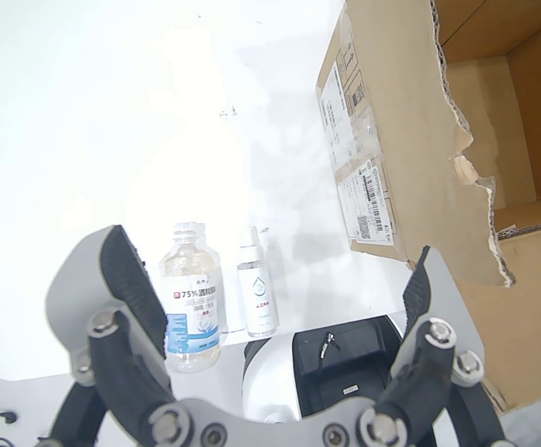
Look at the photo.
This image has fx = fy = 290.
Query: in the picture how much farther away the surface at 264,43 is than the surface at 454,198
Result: Approx. 0.265 metres
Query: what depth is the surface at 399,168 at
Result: Approx. 0.196 metres
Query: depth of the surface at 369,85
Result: Approx. 0.217 metres
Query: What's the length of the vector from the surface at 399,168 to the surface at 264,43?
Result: Approx. 0.314 metres
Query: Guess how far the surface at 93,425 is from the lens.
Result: Approx. 0.074 metres
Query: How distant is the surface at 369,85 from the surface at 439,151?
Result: Approx. 0.101 metres
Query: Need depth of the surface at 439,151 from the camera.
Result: Approx. 0.143 metres
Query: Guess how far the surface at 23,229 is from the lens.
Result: Approx. 0.388 metres
